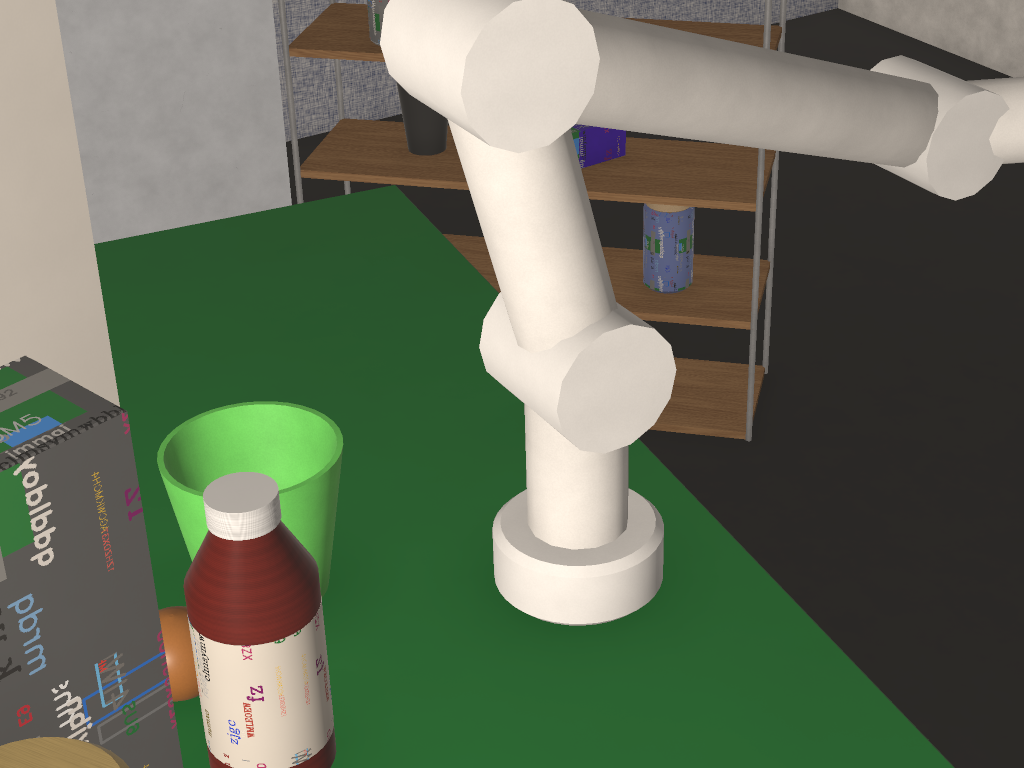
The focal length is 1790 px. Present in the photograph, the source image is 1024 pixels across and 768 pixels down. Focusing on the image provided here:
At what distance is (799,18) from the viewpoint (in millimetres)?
4263

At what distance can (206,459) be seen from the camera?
0.884 m

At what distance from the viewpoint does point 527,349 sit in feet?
2.635

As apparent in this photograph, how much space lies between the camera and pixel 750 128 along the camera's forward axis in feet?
2.800

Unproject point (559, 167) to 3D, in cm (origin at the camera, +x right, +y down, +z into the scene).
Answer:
(2.0, -9.0, 74.5)

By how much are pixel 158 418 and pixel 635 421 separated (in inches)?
13.45

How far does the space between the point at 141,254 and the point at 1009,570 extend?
147.1 cm

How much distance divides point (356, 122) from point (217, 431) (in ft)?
6.260

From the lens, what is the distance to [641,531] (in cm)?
86.2

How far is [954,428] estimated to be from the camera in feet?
8.675

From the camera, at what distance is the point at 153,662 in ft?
2.309

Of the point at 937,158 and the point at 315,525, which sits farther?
the point at 937,158

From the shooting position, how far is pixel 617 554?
84.6cm

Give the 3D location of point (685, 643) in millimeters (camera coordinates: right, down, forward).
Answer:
(82, 122, 843)

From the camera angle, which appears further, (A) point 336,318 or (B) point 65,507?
(A) point 336,318

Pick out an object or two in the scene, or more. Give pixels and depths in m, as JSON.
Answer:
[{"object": "bottle", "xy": [258, 633], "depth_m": 0.716}]

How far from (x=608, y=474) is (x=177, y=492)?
0.200 meters

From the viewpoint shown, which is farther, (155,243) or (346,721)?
(155,243)
